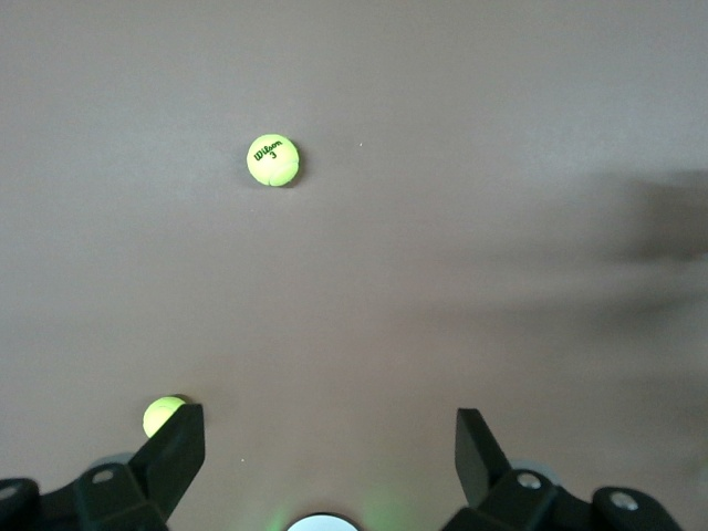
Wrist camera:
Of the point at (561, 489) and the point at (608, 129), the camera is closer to the point at (561, 489).
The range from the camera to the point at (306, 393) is 67 cm.
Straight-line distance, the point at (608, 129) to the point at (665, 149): 9 cm.
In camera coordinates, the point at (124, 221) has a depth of 63 cm.
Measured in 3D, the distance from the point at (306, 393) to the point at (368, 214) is 30 cm.
